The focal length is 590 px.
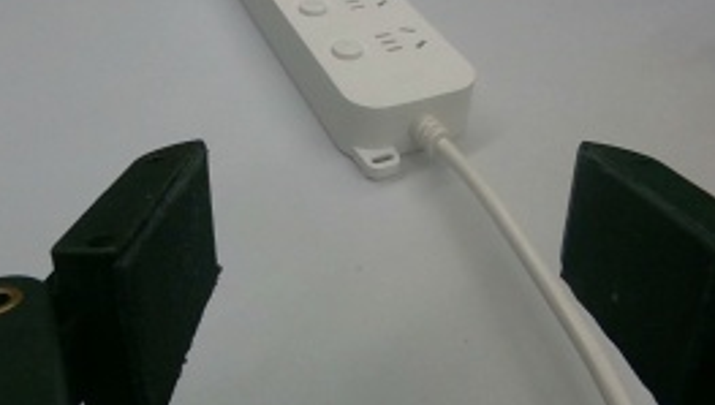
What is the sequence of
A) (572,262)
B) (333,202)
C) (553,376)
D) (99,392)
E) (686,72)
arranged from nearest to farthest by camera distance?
(99,392) → (572,262) → (553,376) → (333,202) → (686,72)

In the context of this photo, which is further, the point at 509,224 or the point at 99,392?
the point at 509,224

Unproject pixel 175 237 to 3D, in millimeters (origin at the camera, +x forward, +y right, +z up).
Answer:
(88, -27, -5)

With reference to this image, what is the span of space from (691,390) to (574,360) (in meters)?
0.138

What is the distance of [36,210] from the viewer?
245mm

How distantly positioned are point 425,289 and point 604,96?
17.0cm

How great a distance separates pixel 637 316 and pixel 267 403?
135mm

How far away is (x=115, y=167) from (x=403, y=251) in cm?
13.5

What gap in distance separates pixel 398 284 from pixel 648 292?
14.7 centimetres

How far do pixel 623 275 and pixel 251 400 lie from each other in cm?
13.8

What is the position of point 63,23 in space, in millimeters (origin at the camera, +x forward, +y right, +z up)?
(346, -174, 106)

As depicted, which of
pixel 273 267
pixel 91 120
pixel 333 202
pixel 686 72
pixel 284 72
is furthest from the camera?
pixel 686 72

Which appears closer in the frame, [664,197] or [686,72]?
[664,197]

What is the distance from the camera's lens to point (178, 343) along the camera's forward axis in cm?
8.9

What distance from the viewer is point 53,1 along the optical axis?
0.363 m

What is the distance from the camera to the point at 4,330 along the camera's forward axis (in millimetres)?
66

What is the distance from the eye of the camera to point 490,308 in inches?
8.81

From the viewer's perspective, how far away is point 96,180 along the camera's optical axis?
259 millimetres

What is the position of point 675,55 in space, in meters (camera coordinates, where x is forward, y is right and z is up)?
(0.358, 0.191, 0.088)

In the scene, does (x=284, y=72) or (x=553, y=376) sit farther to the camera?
(x=284, y=72)

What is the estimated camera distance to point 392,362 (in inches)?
8.12

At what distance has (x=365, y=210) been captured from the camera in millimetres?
256

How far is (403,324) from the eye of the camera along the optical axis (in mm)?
217
